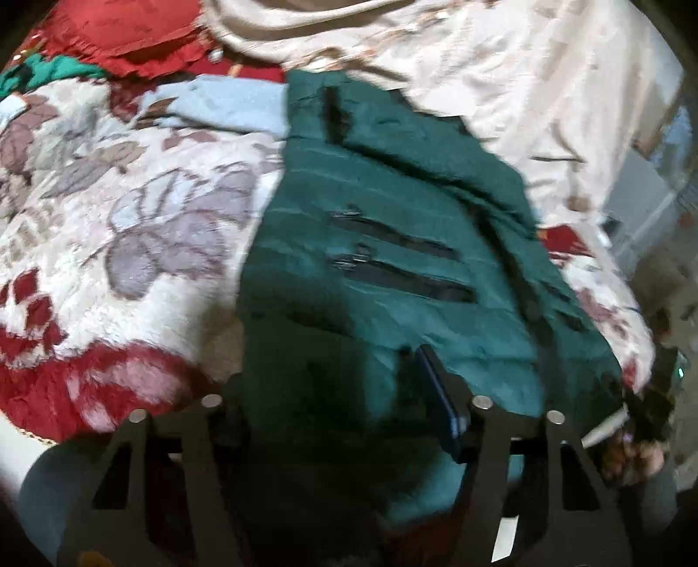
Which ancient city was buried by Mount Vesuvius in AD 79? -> Pompeii
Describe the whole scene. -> A dark green quilted jacket is spread out over a cream blanket with grey and red floral patterns. A red ruffled item and a folded light blue cloth are at the upper left, and a large beige cloth is draped behind. Black gripper parts show along the bottom edge.
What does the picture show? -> A dark green puffer jacket with black zippers lies on a floral blanket, seen from above a gripper.
Depth reading at the dark green puffer jacket near (384, 261)? -> Around 0.163 metres
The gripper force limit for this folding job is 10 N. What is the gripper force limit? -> 10 N
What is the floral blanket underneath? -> The floral blanket is under the dark green puffer jacket.
